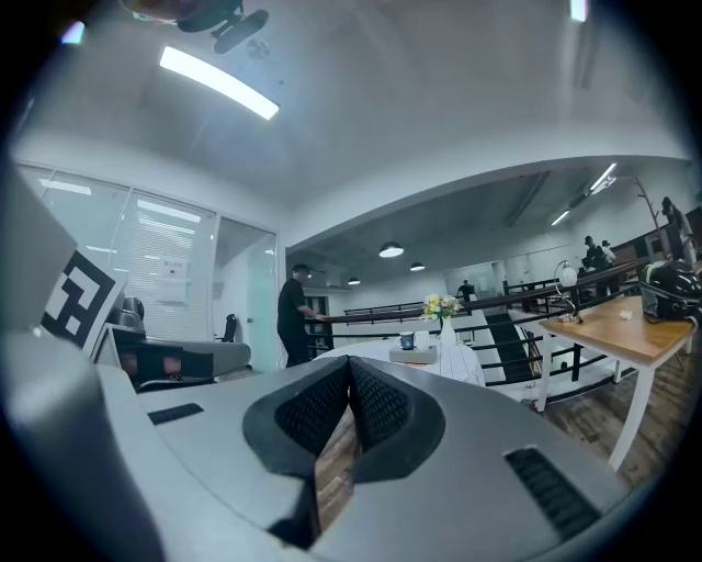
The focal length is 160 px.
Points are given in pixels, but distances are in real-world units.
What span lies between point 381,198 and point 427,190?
19.81 inches

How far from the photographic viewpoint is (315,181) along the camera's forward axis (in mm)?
2353

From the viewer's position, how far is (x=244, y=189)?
1.945m

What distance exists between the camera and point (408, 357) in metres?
0.786

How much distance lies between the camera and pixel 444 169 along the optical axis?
1.355 meters

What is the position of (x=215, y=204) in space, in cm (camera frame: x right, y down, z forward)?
(-169.7, -92.6, 161.8)

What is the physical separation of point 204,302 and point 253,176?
1946 mm

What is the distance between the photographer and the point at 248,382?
0.232ft

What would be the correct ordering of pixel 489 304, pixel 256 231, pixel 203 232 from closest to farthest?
pixel 489 304 < pixel 203 232 < pixel 256 231

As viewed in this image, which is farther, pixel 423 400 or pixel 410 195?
pixel 410 195

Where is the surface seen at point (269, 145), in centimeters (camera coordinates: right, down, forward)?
(-107.4, -174.6, 168.2)

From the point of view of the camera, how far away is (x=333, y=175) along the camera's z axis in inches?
84.65

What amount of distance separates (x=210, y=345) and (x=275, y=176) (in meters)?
2.879

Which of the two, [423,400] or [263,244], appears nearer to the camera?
[423,400]

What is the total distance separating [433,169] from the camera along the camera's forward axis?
4.644 ft

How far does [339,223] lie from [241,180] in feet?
5.229

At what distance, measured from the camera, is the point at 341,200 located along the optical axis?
2.028 meters

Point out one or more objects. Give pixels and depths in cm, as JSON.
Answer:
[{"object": "tray", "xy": [414, 357], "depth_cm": 77.1}]
